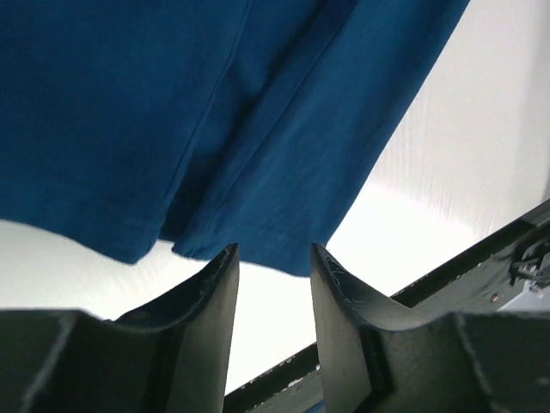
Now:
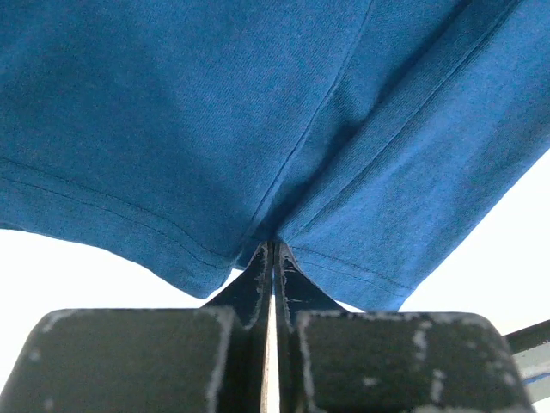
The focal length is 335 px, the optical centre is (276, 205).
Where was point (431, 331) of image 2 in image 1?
on the gripper
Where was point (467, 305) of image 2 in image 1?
[372, 260]
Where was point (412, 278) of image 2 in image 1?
[320, 237]
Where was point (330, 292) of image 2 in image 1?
[251, 257]
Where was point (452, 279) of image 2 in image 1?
[356, 235]
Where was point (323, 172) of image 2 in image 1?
[231, 138]
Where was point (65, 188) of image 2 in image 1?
out of view
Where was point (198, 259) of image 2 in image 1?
[125, 224]
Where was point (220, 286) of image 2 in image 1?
[149, 250]
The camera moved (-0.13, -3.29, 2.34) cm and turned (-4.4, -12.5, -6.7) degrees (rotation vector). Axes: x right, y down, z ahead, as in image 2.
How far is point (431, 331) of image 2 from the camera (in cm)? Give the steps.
Same point in image 1: it moves with the camera, so can't triangulate
Estimated depth ~ 3.2 cm
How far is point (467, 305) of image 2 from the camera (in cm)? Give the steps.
Same point in image 1: (372, 260)
Lens distortion: small
With the camera's turn undone = (372, 260) rotated by (4.4, 12.5, 6.7) degrees = (450, 254)
Disparity in y = 254 - 305 = -51 px
Pixels from centre = 254 - 205 = 49 px
Depth = (focal length * move down - pixels from centre * move ahead) / disparity = (335 * (-3.29) - 49 * 2.34) / (-51) = (-1102.15 - 114.66) / (-51) = -1216.81 / (-51) = 23.9 cm
